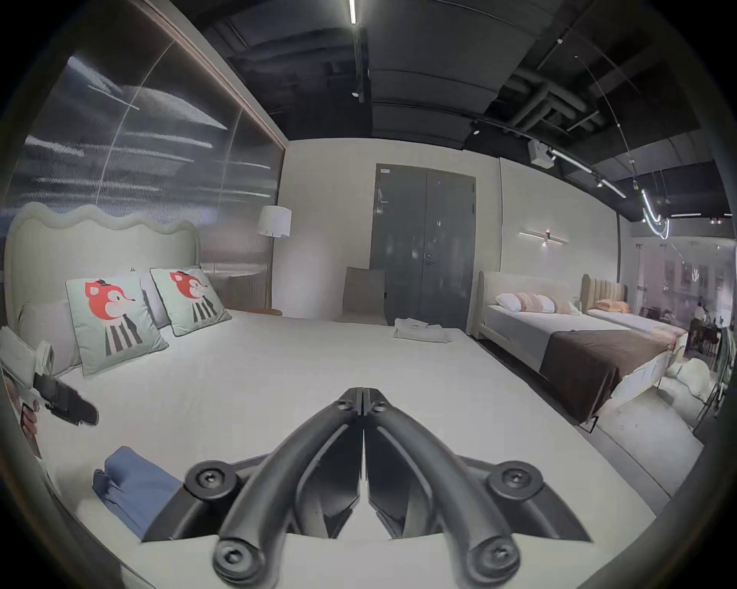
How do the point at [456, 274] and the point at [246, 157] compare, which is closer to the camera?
The point at [246, 157]
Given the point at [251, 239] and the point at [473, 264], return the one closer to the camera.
The point at [251, 239]
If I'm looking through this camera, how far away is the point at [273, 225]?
Approx. 207 centimeters
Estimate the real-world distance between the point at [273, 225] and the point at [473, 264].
Approx. 259 centimeters
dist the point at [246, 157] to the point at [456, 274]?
Approx. 302 centimeters
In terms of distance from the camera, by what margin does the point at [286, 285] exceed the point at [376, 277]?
Approx. 80 centimeters
